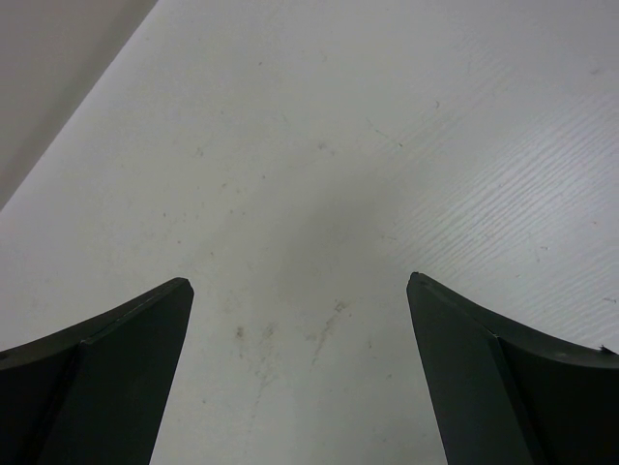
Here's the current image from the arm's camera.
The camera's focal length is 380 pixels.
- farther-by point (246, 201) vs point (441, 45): 6.8 centimeters
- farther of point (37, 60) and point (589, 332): point (37, 60)
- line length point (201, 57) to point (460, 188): 31.8 centimeters
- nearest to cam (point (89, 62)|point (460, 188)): point (460, 188)
